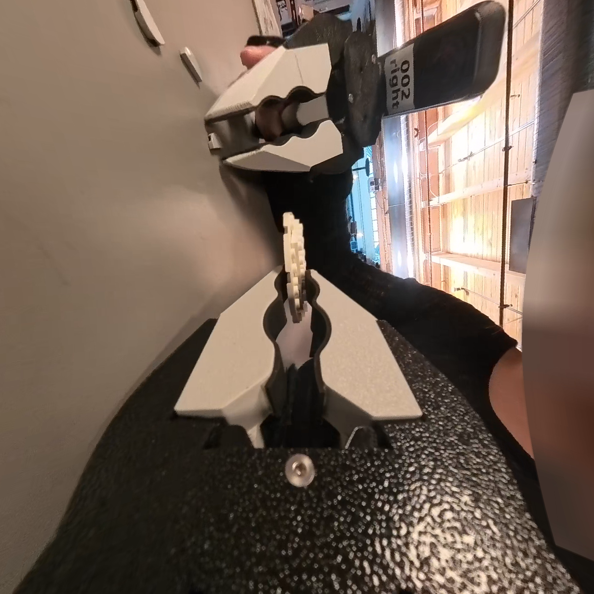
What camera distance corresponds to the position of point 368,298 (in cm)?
36.8

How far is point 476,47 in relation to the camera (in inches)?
5.76

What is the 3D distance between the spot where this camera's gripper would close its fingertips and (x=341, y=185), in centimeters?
19.9

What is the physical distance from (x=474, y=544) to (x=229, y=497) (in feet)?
0.138

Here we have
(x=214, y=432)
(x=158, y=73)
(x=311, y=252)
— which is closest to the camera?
(x=214, y=432)

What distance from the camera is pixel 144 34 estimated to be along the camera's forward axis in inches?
3.85

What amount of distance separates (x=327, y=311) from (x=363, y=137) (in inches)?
7.20

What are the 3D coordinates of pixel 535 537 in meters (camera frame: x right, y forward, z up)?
(0.043, 0.045, -0.043)

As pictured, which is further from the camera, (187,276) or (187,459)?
(187,276)

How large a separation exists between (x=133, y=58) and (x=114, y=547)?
139 mm

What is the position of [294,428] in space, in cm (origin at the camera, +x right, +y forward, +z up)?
(-0.2, 21.2, -11.1)

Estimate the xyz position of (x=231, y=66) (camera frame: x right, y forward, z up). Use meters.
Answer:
(-0.053, 0.202, 0.187)

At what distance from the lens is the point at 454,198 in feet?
14.701

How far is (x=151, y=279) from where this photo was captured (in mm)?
85

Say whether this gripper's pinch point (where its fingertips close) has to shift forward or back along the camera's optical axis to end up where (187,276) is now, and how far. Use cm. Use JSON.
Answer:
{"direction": "back", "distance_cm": 4.6}

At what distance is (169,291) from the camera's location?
0.093m

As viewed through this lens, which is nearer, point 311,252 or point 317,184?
point 317,184

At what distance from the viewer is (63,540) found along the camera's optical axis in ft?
0.144

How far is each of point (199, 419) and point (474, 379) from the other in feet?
0.925

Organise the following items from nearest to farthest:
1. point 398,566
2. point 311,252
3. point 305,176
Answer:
point 398,566
point 305,176
point 311,252

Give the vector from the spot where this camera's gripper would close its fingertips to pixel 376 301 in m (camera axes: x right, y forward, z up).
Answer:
(0.115, 0.211, -0.022)

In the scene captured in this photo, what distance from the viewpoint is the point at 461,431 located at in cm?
6.0

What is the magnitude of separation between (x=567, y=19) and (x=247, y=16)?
112.76 inches

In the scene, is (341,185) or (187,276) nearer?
(187,276)

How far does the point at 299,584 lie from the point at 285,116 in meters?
0.260

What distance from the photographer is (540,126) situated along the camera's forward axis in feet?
6.552

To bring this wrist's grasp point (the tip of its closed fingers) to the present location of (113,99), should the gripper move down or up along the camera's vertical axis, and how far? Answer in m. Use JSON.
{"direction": "up", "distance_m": 0.047}
